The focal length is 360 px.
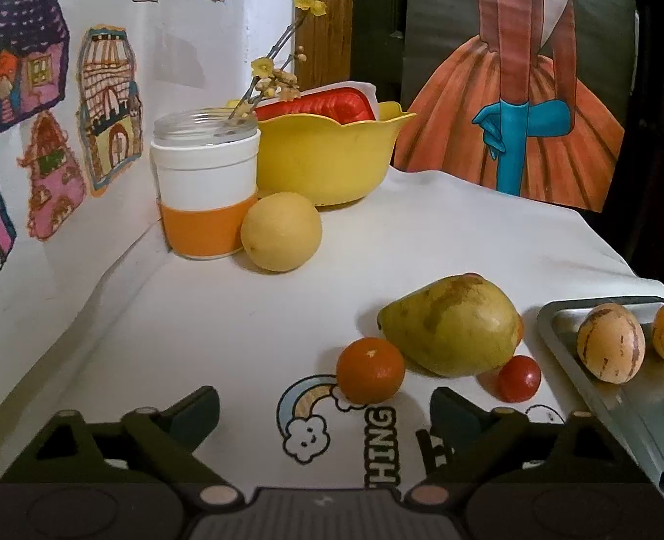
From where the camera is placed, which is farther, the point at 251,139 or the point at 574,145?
the point at 574,145

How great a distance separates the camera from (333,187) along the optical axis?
329mm

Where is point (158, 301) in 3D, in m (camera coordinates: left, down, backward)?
(0.116, 0.020, -0.222)

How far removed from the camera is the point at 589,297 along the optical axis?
253 mm

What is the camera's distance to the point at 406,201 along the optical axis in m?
0.399

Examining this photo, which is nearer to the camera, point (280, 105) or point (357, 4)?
point (280, 105)

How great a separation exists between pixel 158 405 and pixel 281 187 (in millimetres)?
226

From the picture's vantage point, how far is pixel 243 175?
0.822ft

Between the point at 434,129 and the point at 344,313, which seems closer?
the point at 344,313

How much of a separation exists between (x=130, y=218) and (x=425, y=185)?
35.9 centimetres

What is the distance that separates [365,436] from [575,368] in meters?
0.131

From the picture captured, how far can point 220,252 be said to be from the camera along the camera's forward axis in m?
0.269

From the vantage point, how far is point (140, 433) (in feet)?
0.257

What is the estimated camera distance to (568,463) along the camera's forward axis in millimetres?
59

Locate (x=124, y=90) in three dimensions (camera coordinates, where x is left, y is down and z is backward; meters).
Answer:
(0.135, -0.123, -0.189)

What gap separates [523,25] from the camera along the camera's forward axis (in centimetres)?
54.3

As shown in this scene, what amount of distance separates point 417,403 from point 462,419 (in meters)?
0.059

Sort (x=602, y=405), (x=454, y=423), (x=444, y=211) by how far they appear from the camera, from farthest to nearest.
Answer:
(x=444, y=211)
(x=602, y=405)
(x=454, y=423)

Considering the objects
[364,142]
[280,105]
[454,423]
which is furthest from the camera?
[280,105]

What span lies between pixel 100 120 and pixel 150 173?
0.078 m

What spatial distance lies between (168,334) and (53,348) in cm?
7.2

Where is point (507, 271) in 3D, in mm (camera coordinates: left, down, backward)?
(-151, -1, -285)

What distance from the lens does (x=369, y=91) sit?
1.004 ft
